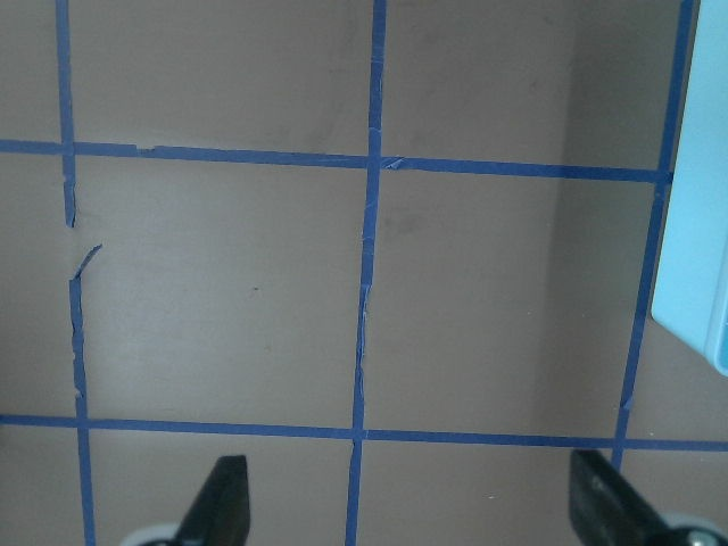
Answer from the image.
What's the z-distance of the spot at (489, 481) from the camera? No need to be exact.

It's about 19 inches away.

What's the z-distance of the spot at (54, 43) from the camera? No need to be exact.

Its depth is about 16 inches.

Need the farther of the spot at (248, 32) and the spot at (100, 501) from the camera.

Looks like the spot at (100, 501).

Can you estimate how far the spot at (248, 32) is from the spot at (100, 501)? No need to be exact.

roughly 17 inches

I need the actual distance from the spot at (163, 451) to the spot at (54, 43), not the on-screen one. No need to be exact.

approx 14 inches

